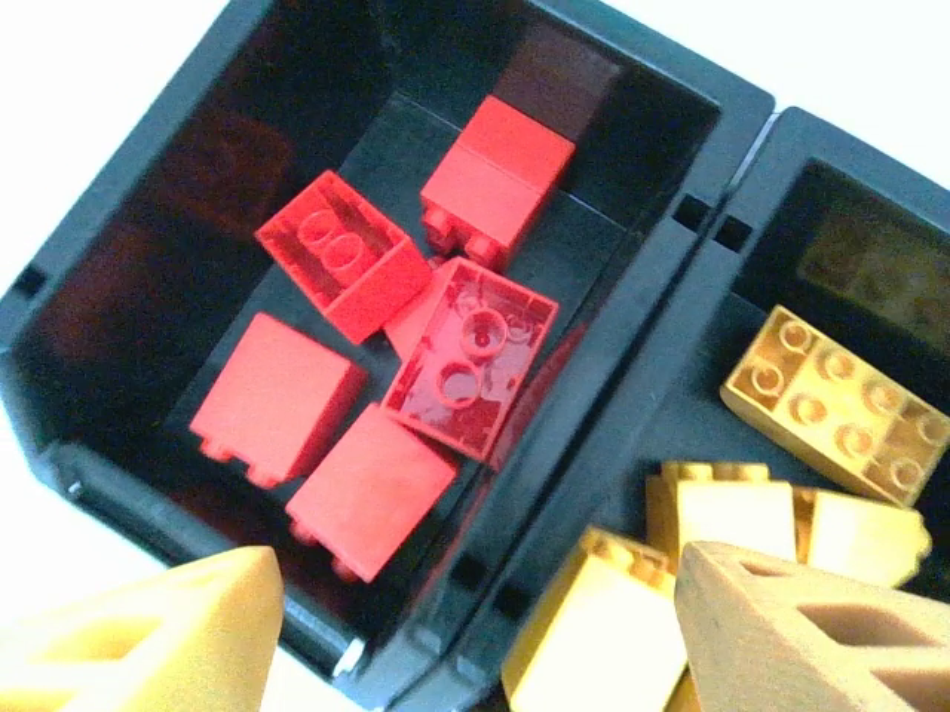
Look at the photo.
From the tips of the fingers, how far is it to the legos located at [472, 373] (cm)? No need to be exact.
Answer: 8
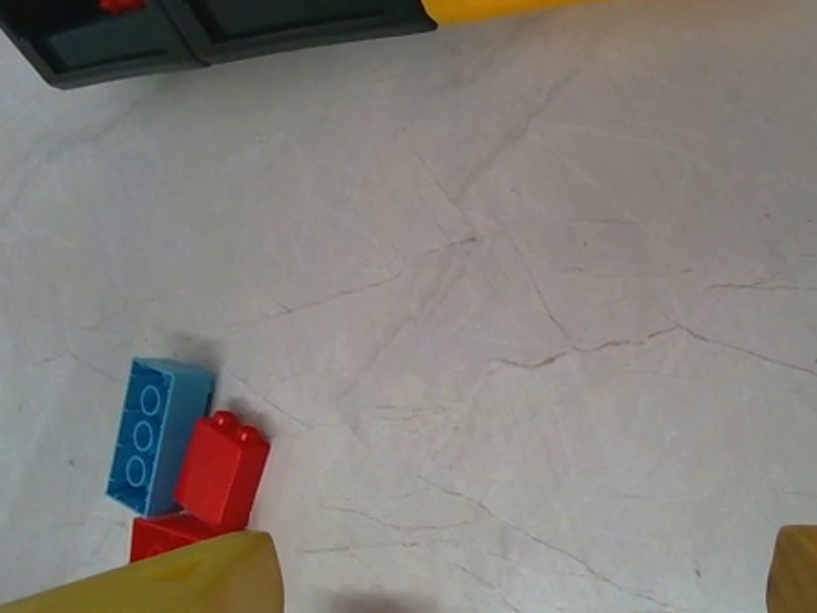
From the tips of the fingers, how far is it to the end black bin located at [33, 11] (cm)? No need to be exact.
Answer: 39
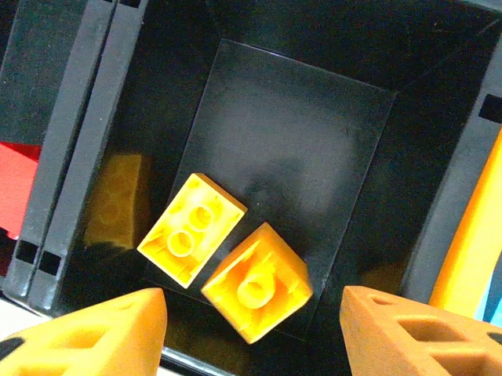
From the tips of the fingers, how far is it to the red lego located at [15, 188] (cm)? No need to be exact.
Answer: 13
